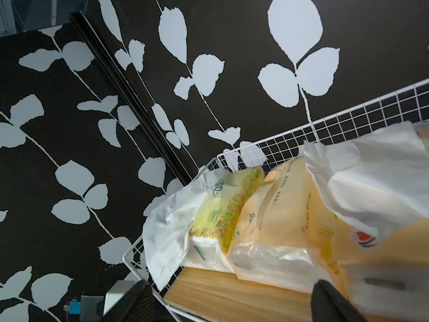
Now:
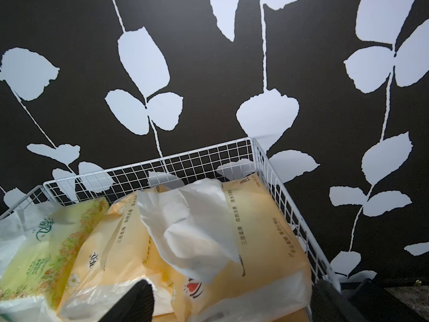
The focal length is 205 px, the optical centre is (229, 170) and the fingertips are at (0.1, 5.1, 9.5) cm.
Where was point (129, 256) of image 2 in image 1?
[284, 221]
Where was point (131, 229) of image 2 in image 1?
[287, 193]
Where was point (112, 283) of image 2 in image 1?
[267, 243]
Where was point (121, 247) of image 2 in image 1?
[277, 210]
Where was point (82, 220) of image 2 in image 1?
[243, 184]
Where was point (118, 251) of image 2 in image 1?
[274, 214]
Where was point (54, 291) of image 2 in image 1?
[224, 238]
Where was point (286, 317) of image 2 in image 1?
out of view
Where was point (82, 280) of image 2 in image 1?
[243, 234]
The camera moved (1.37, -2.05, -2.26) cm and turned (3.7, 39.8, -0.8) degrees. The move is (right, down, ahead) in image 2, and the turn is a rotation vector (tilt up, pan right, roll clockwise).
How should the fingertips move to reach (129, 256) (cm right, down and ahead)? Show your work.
Same point in image 1: (284, 221)
Lens distortion: small, but non-square pixels can throw off triangulation
Depth ≈ 16.4 cm
Right of the camera ≈ -8.0 cm
Down from the camera ≈ 6.4 cm
From the fingertips = (right, down, depth) - fingertips = (-8.0, 6.4, 16.4) - (0.1, 5.1, 9.5) = (-8.1, 1.3, 6.9) cm
Is that point where the fingertips would close? no
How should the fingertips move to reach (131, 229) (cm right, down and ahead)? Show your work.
Same point in image 1: (287, 193)
Lens distortion: small, but non-square pixels can throw off triangulation
Depth ≈ 18.3 cm
Right of the camera ≈ -8.7 cm
Down from the camera ≈ 4.9 cm
From the fingertips = (right, down, depth) - fingertips = (-8.7, 4.9, 18.3) - (0.1, 5.1, 9.5) = (-8.8, -0.2, 8.8) cm
Is that point where the fingertips would close? no
